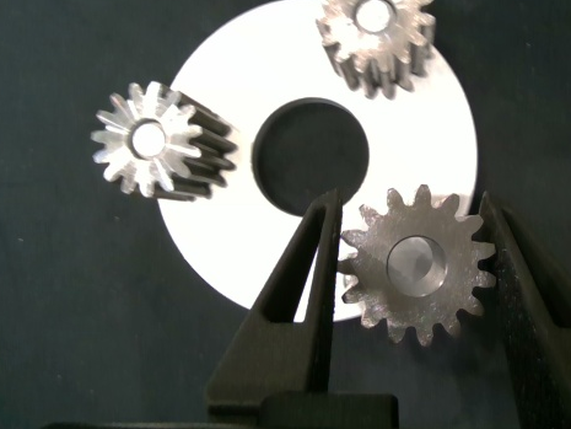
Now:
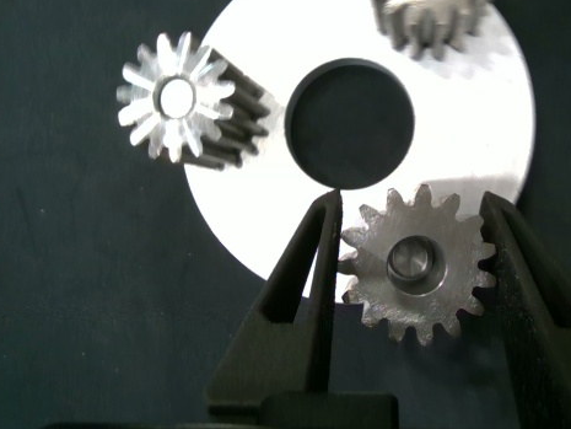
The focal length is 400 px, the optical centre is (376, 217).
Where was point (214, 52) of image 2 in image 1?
[183, 96]
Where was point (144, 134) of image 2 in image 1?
[117, 171]
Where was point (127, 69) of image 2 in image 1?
[100, 115]
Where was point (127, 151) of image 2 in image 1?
[102, 185]
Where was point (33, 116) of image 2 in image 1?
[13, 151]
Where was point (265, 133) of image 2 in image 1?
[233, 167]
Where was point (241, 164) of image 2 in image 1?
[211, 195]
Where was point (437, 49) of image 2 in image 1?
[387, 89]
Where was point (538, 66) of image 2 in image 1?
[479, 103]
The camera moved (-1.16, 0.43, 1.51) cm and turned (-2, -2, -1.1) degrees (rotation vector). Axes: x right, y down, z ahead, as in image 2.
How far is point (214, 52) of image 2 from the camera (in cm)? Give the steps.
Match in image 1: (183, 96)
Lens distortion: small
Without the rotation = (183, 96) rotated by (2, 2, 1.1) degrees = (200, 79)
Parallax in y = 79 - 52 = 27 px
Pixels from centre = 79 - 217 = -138 px
Depth = (focal length × move down - pixels from centre × move ahead) / parallax = (400 × 0.43 - (-138) × 1.51) / 27 = (172 - (-208.38)) / 27 = 380.38 / 27 = 14.1 cm
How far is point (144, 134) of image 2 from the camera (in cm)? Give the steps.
Match in image 1: (117, 171)
Lens distortion: small
Without the rotation = (117, 171) rotated by (2, 2, 1.1) degrees = (136, 153)
Parallax in y = 153 - 134 = 19 px
Pixels from centre = 153 - 217 = -64 px
Depth = (focal length × move down - pixels from centre × move ahead) / parallax = (400 × 0.43 - (-64) × 1.51) / 19 = (172 - (-96.64)) / 19 = 268.64 / 19 = 14.1 cm
